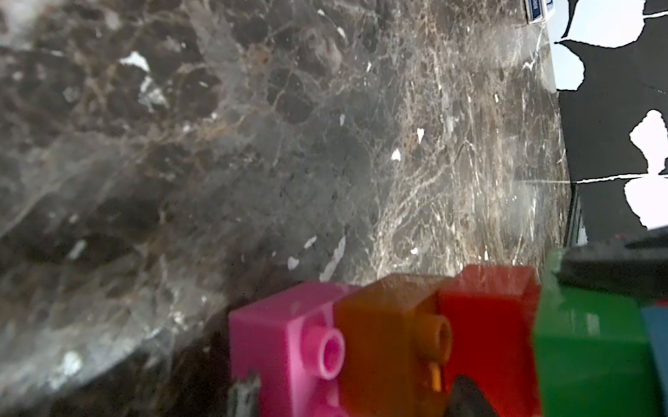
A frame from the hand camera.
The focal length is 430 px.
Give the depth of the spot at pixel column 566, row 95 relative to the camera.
Maybe 63.7 centimetres.
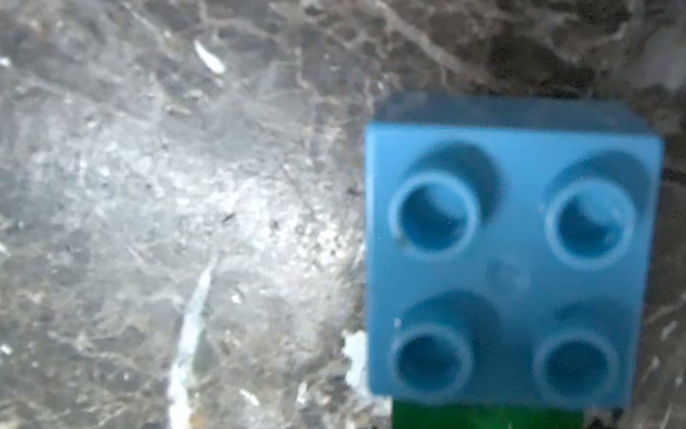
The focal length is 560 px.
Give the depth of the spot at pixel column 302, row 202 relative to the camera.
Maybe 10.7 centimetres.
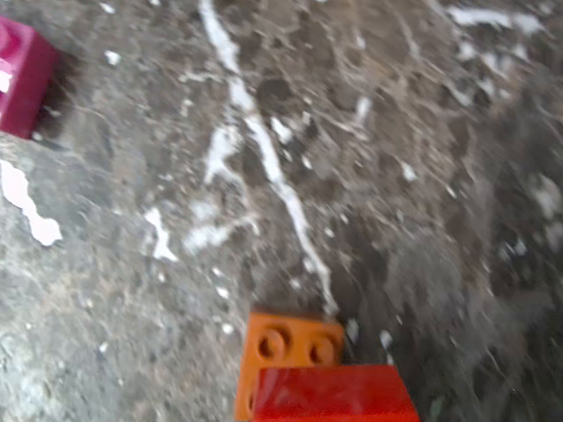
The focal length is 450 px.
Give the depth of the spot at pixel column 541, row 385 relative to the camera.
Maybe 17.5 centimetres.
